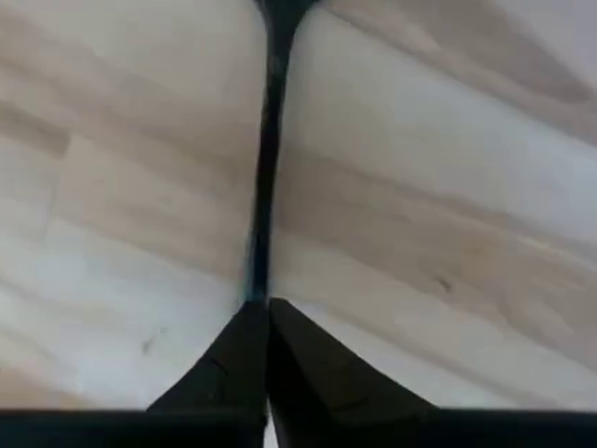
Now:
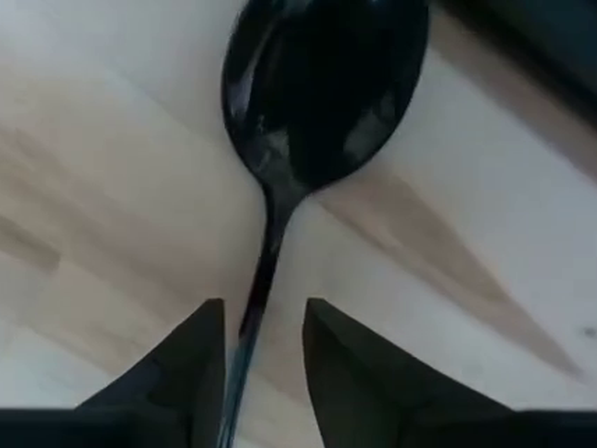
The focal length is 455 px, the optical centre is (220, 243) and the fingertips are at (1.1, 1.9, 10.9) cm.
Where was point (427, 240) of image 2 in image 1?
[472, 33]
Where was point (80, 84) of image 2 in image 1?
out of view
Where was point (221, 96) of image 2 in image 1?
out of view
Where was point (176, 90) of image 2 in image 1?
out of view
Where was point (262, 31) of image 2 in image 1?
out of view
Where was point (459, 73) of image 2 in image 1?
out of view
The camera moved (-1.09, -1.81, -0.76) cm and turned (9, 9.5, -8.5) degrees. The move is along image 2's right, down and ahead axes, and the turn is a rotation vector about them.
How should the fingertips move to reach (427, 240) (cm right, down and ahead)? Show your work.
In image 1: (472, 33)
Lens distortion: small
Corrected for the turn = (472, 33) rotated by (-9, -9.5, 8.5) degrees = (391, 155)
Parallax in y = 155 - 240 = -85 px
Pixels from centre = 155 - 243 = -88 px
Depth = (focal length · move down - pixels from centre · move ahead) / parallax = (455 · (-1.81) - (-88) · (-0.76)) / (-85) = (-823.55 - 66.88) / (-85) = -890.43 / (-85) = 10.5 cm
Right of the camera = (x - centre x) · depth / focal length = (427 - 220) · 10.5 / 455 = 4.8 cm
Down from the camera = (y - centre y) · depth / focal length = (240 - 243) · 10.5 / 455 = -0.1 cm
Offset = (right, down, depth) - fingertips = (4.8, -0.1, 10.5) - (1.1, 1.9, 10.9) = (3.7, -2.0, -0.4) cm
Between the fingers? no
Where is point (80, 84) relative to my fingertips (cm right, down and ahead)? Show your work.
In image 1: out of view, so can't triangulate
Estimated depth ≈ 9.6 cm
Right of the camera = (x - centre x) · depth / focal length = (80 - 220) · 9.6 / 455 = -3.0 cm
Down from the camera = (y - centre y) · depth / focal length = (84 - 243) · 9.6 / 455 = -3.4 cm
Offset = (right, down, depth) - fingertips = (-3.0, -3.4, 9.6) - (1.1, 1.9, 10.9) = (-4.1, -5.3, -1.3) cm
Between the fingers? no
